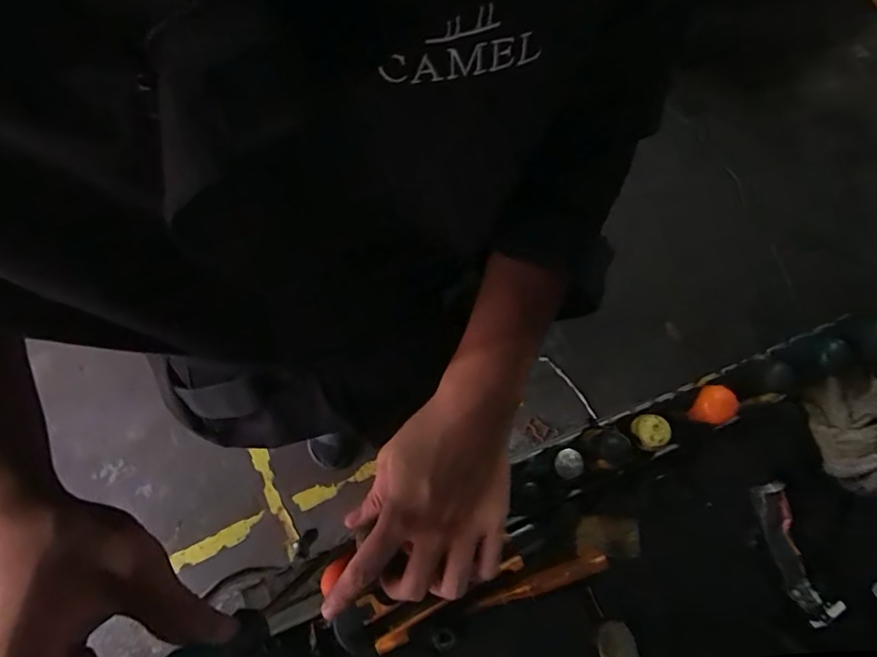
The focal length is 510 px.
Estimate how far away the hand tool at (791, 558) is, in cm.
38.9
